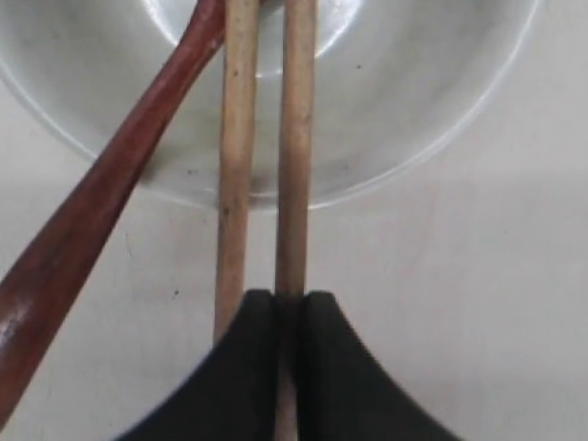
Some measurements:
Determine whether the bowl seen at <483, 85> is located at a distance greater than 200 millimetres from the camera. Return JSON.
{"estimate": false}
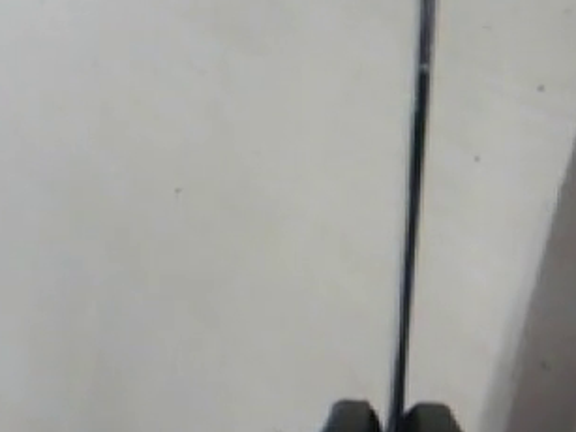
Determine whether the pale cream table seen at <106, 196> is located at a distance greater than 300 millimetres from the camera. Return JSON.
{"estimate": false}
